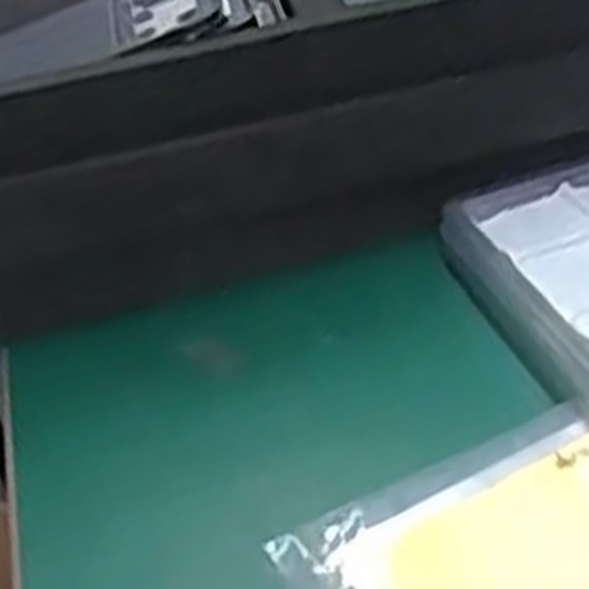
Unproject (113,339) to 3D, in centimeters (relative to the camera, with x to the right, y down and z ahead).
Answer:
(-7.2, 1.8, 54.0)

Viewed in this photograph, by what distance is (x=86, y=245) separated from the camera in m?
0.533

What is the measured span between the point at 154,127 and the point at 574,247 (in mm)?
165

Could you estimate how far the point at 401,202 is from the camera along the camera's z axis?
0.537m

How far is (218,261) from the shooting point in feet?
1.779

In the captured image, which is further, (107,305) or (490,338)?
(107,305)

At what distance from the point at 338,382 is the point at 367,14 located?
0.459 ft

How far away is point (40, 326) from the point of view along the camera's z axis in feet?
1.799

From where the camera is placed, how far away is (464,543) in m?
0.399

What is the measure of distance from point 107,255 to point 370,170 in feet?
0.359

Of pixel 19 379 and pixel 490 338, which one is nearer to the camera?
pixel 490 338

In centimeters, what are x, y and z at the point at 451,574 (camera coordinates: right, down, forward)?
(4.5, 8.0, 38.8)

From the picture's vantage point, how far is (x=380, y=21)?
19.96 inches

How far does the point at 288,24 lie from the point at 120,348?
14.2cm

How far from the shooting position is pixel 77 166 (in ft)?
1.710

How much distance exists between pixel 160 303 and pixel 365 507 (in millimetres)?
165

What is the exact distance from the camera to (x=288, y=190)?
53.1 centimetres

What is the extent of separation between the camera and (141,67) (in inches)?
20.01

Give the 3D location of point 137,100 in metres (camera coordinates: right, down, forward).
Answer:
(-0.060, -0.074, 0.512)
